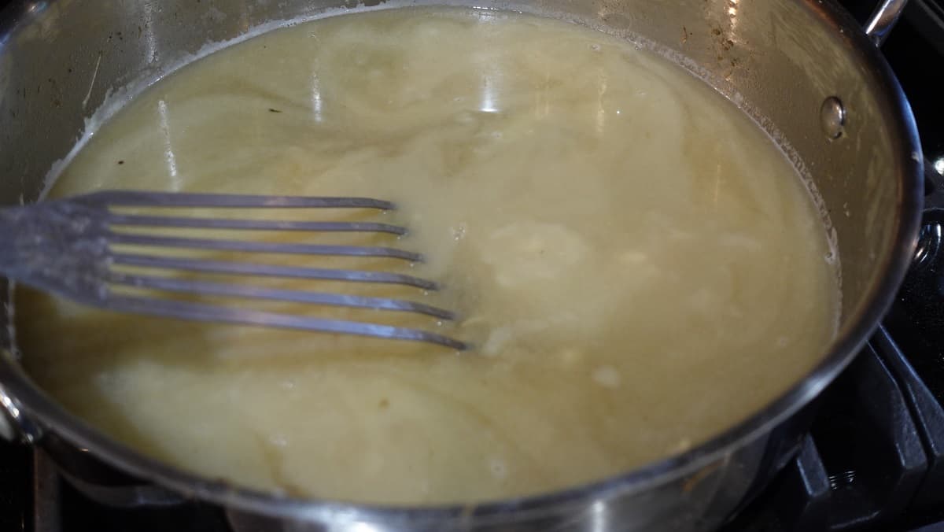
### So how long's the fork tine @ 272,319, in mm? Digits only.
105

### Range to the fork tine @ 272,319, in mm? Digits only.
399

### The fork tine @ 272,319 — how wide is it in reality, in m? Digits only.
0.003

